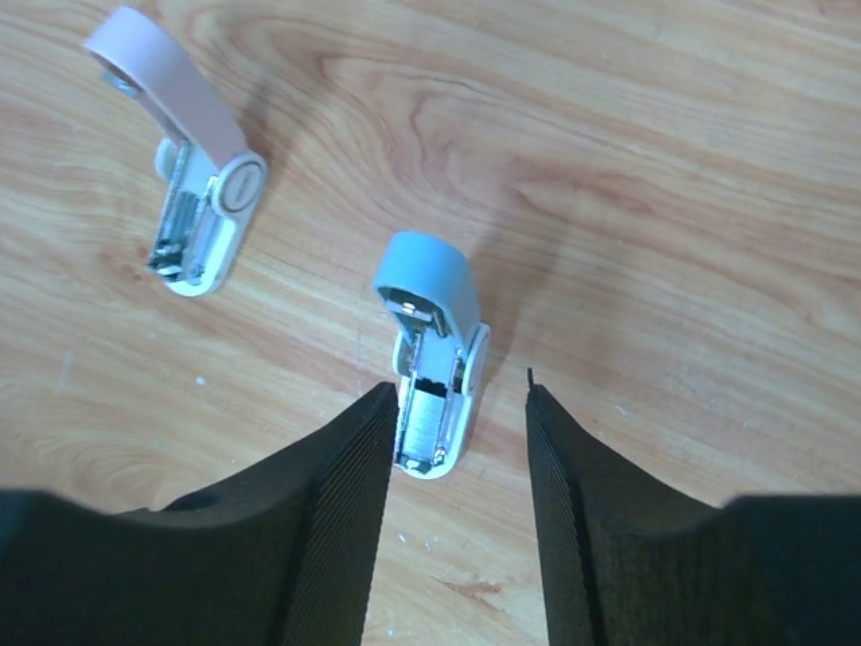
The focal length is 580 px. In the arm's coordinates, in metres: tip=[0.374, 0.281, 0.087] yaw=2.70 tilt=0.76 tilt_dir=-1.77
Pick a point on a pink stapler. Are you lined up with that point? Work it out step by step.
Pink stapler: pixel (213, 171)
Spot straight below the gripper: (508, 350)
Error right in the picture ≈ -0.100 m
Error up in the picture ≈ 0.064 m
Picture right, in the arm's axes = (cos(yaw), sin(yaw)) = (cos(2.70), sin(2.70)) = (-0.904, 0.427)
Picture up, in the arm's axes = (-sin(yaw), cos(yaw)) = (-0.427, -0.904)
Move = error right × picture right + error up × picture up = -0.100 × (-0.904, 0.427) + 0.064 × (-0.427, -0.904) = (0.063, -0.101) m
New position = tip + move = (0.374, 0.281) + (0.063, -0.101) = (0.437, 0.180) m
Distance to move = √(0.063² + (-0.101)²) = 0.119 m
Lined up (within 0.02 m)? 0.119 ≥ 0.02, so no
